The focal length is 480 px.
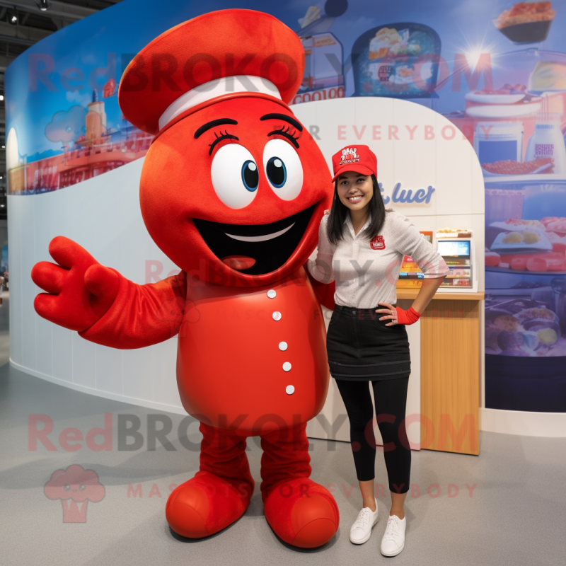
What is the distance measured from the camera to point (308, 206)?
1860 millimetres

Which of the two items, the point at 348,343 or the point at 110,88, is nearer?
the point at 348,343

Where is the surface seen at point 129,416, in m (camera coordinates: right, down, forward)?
(-1.11, 0.97, 3.49)

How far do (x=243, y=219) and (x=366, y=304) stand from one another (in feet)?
1.88

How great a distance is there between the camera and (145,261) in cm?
360

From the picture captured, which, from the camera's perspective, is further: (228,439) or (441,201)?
(441,201)

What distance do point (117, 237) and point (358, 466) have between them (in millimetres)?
2602

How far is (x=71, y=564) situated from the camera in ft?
6.01

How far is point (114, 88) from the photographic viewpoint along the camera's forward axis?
3.79 meters

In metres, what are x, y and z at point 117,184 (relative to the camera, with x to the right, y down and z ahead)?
(-1.28, -0.76, 3.72)

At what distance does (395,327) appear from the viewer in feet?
6.17

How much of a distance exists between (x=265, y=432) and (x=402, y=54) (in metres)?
2.66

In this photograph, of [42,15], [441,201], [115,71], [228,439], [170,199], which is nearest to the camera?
[170,199]

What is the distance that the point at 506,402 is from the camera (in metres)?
3.25

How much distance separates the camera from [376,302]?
186 cm

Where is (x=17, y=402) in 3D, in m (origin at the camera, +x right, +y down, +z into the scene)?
(-2.13, 0.96, 3.86)

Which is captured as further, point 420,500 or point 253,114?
point 420,500

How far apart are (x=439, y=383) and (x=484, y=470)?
52 cm

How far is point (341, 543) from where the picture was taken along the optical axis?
1949mm

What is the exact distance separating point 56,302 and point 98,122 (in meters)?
2.68

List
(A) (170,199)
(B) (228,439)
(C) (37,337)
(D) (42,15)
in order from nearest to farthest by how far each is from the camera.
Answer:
(A) (170,199), (B) (228,439), (C) (37,337), (D) (42,15)

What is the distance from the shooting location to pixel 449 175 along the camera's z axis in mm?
3084

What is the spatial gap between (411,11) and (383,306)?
236 centimetres
